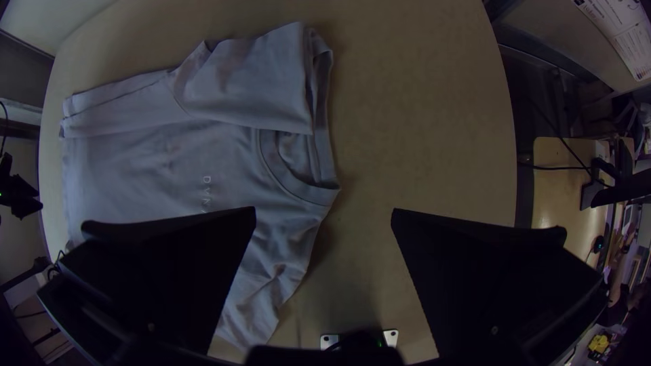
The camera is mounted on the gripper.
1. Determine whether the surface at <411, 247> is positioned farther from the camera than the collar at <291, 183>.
No.
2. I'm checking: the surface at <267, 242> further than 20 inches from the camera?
No.
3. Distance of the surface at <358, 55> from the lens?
11.3 inches.
